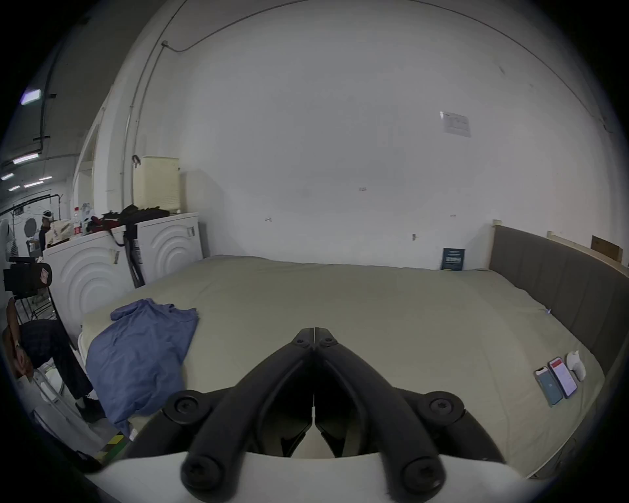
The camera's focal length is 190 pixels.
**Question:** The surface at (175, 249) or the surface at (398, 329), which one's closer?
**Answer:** the surface at (398, 329)

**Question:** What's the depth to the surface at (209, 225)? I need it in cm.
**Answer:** around 143.1 centimetres

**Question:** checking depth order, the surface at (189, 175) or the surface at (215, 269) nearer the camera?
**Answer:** the surface at (215, 269)

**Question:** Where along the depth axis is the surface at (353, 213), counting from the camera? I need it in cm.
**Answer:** around 112.8 centimetres

